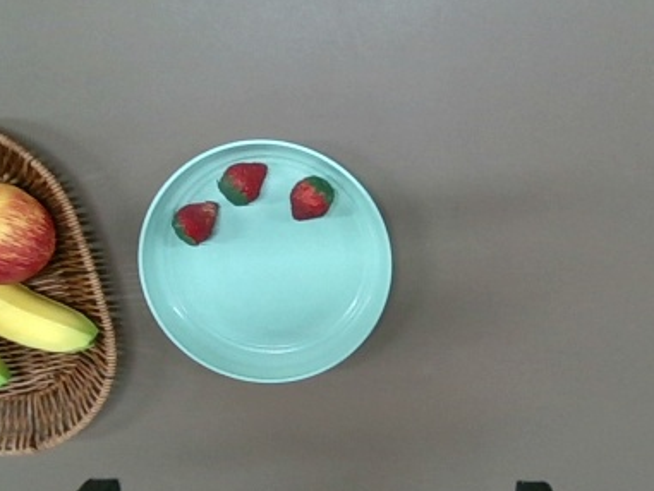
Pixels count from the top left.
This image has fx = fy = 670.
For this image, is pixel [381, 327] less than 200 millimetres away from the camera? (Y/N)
N
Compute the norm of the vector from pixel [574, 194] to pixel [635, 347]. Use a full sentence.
In the real scene, pixel [574, 194] and pixel [635, 347] are separated by 147 millimetres, point to point.
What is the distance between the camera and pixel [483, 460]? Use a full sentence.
Pixel [483, 460] has a depth from the camera of 587 millimetres.
